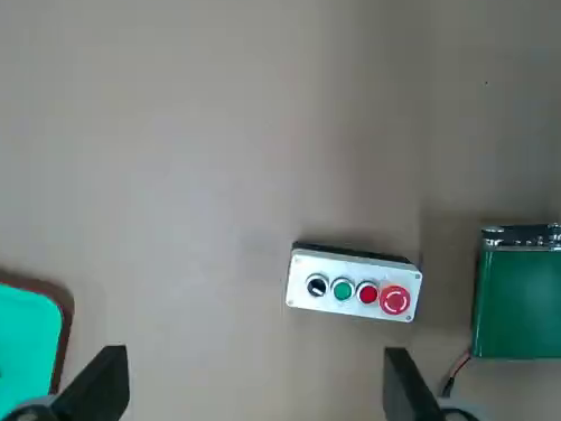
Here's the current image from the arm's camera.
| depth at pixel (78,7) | 57 centimeters |
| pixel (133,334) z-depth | 65 centimeters |
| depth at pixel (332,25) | 57 centimeters |
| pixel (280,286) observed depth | 63 centimeters |
